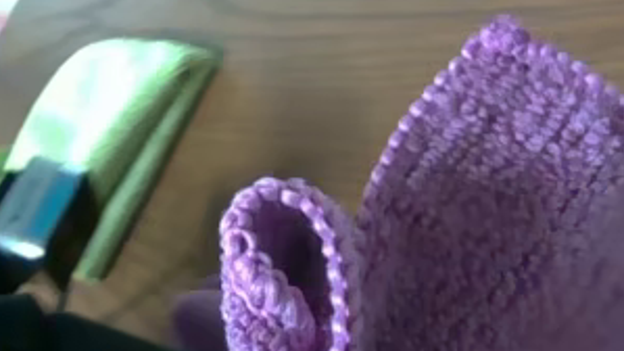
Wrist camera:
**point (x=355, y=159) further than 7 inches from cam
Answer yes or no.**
yes

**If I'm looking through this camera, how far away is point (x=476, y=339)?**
4.3 inches

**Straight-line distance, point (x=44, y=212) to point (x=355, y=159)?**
4.8 inches

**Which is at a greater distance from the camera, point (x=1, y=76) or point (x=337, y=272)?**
point (x=1, y=76)

